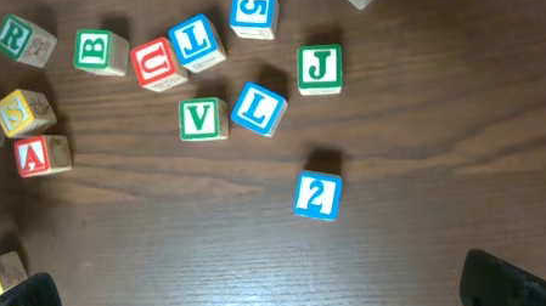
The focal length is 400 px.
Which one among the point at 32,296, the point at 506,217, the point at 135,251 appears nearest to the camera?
the point at 32,296

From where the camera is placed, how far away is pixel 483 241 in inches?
11.51

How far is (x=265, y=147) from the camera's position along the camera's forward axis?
1.022 feet

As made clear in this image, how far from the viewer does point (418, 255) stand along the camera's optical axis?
298 mm

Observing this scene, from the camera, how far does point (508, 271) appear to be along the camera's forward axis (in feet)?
0.272

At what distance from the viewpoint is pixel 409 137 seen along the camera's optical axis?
29.8 centimetres

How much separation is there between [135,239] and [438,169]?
0.246m

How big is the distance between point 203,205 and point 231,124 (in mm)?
70

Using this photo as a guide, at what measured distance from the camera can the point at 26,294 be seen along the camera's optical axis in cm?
8.0

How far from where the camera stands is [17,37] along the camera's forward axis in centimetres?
30.6

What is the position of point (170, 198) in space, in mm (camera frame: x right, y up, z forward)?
(-85, -38, 321)

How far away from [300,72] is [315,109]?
4.0 cm

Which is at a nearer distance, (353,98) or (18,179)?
(353,98)

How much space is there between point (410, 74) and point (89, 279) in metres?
0.312

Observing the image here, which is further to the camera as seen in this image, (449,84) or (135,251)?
(135,251)

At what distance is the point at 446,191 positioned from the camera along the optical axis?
11.63 inches

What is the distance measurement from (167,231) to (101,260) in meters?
0.066

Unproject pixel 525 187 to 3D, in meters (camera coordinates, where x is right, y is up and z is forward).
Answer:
(0.178, -0.024, 0.289)

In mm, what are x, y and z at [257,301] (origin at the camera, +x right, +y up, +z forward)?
(-13, -118, 313)

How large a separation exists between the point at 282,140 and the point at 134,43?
0.492 feet

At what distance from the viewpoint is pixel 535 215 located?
0.288m

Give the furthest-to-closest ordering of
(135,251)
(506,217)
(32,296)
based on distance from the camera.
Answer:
(135,251) > (506,217) > (32,296)

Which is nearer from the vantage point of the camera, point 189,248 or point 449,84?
point 449,84
